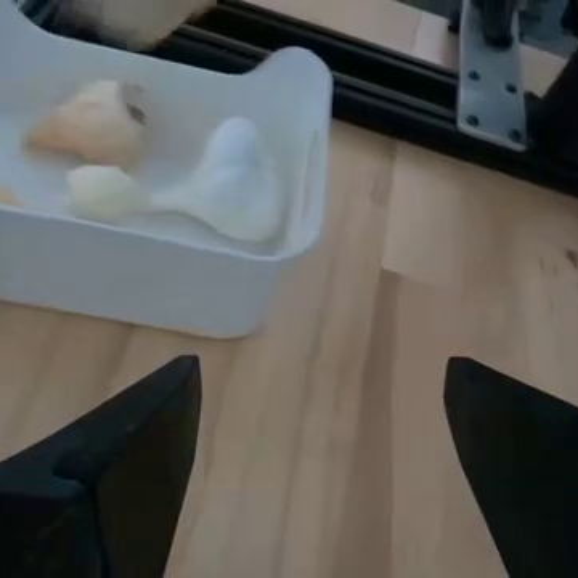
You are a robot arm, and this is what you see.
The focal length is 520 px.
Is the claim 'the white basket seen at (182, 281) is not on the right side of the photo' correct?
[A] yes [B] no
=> [A]
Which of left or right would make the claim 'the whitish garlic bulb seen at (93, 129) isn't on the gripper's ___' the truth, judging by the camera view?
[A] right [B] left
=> [A]
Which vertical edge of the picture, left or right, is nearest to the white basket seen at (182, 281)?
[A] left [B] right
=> [A]
